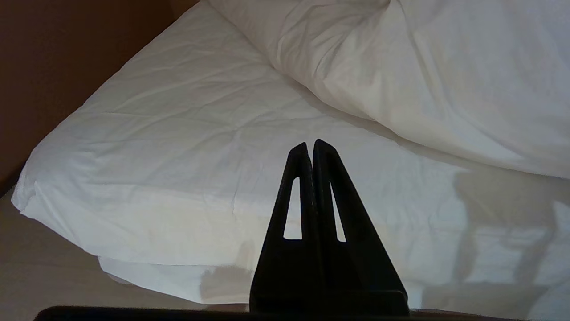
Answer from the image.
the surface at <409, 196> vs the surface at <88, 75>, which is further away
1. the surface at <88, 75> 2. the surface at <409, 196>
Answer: 1.
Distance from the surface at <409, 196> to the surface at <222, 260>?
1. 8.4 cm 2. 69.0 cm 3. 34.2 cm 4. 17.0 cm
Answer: 3.
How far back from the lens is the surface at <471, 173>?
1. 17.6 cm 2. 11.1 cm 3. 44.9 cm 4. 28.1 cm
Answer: 3.
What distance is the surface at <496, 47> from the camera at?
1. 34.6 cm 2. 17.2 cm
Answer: 1.
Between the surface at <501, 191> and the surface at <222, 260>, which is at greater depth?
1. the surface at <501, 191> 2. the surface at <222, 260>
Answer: 2.
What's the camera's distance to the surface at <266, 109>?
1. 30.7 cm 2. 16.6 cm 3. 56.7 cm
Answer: 3.
